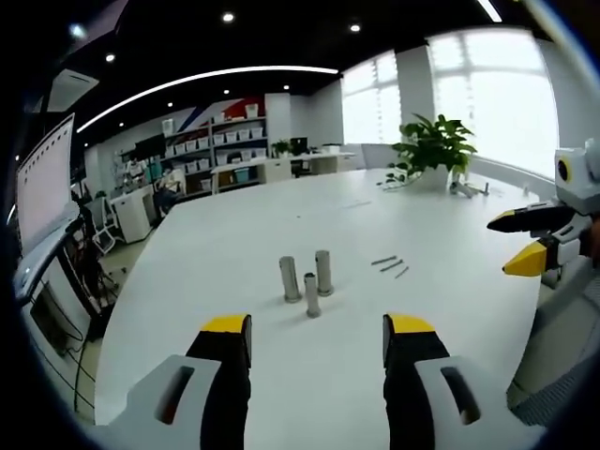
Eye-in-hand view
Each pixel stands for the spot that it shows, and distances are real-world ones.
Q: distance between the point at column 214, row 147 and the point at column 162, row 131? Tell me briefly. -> It comes to 165.4 centimetres.
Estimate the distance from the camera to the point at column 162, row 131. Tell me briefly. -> The point at column 162, row 131 sits about 358.5 centimetres away.
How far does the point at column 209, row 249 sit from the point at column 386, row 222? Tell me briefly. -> That's roughly 44.0 centimetres.
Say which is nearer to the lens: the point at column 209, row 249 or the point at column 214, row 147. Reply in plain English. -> The point at column 209, row 249, by the look of it.
